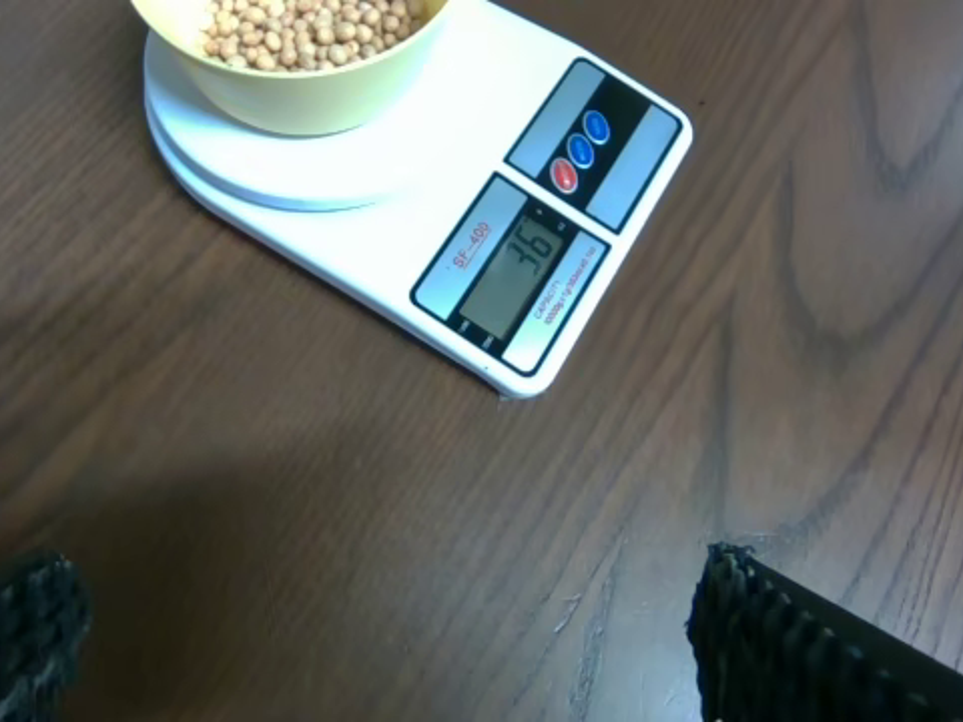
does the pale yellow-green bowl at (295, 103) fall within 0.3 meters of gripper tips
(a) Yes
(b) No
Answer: a
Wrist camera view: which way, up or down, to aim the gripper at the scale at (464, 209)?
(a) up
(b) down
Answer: a
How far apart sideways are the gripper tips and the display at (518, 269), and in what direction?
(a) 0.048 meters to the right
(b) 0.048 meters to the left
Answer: a
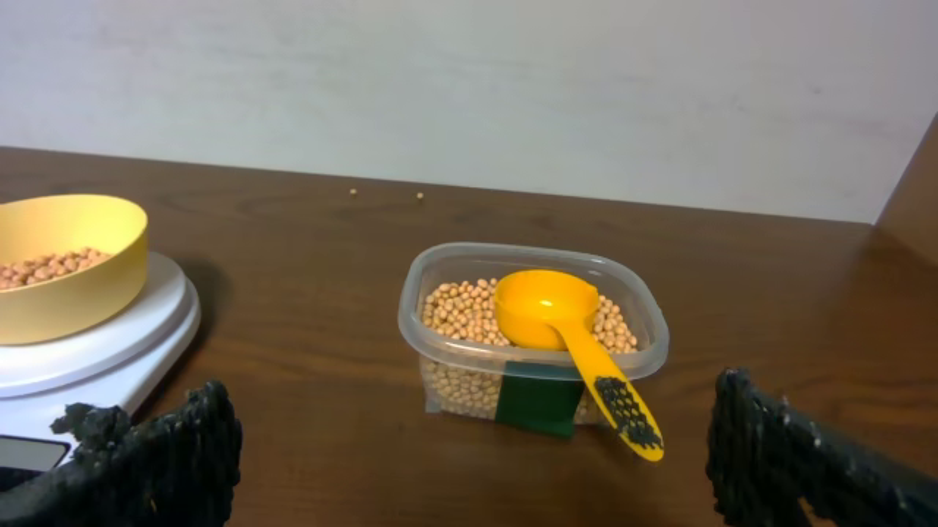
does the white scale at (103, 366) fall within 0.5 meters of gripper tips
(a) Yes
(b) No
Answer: a
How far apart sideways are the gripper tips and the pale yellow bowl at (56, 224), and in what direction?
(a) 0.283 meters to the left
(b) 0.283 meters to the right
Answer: a
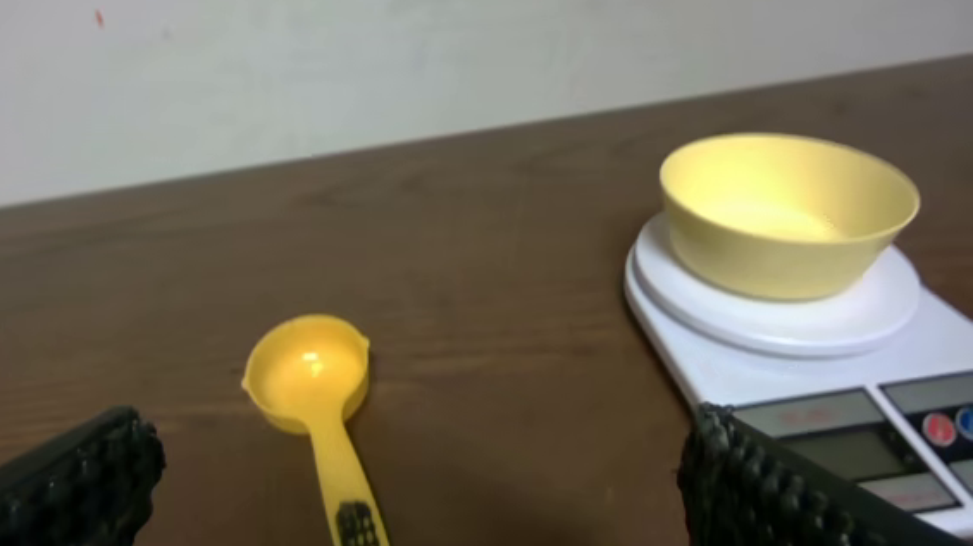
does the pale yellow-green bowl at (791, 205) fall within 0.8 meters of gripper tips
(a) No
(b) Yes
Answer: b
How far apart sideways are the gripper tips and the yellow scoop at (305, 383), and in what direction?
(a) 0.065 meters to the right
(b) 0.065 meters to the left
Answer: b
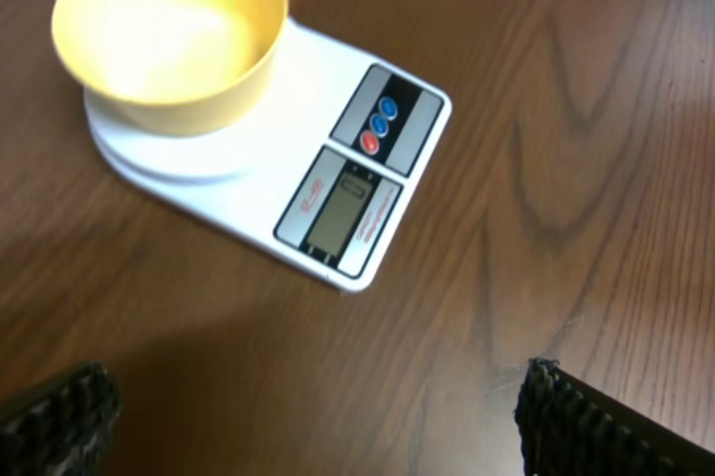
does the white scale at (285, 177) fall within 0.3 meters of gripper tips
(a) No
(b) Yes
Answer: b
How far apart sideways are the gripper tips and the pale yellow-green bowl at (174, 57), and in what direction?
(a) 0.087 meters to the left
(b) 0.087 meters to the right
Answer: a
